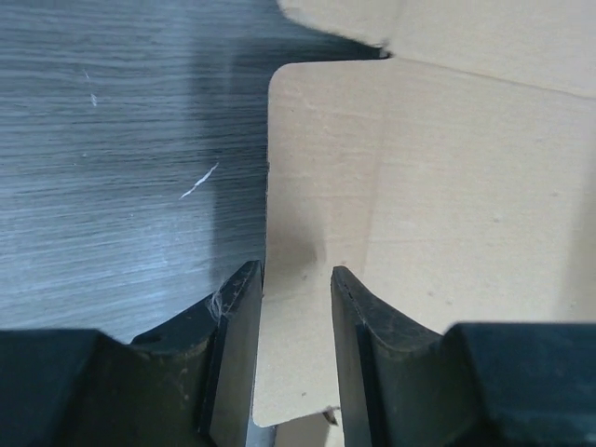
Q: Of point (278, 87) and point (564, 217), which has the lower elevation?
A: point (278, 87)
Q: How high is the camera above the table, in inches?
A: 7.0 inches
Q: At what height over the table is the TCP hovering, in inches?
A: 2.3 inches
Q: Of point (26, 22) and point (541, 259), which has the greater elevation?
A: point (541, 259)
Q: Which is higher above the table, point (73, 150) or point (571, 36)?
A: point (571, 36)
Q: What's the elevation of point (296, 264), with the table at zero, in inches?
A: 1.3 inches
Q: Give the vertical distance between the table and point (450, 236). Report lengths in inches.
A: 1.4 inches
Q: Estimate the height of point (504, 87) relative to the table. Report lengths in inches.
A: 1.0 inches
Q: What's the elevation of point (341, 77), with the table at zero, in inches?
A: 0.8 inches
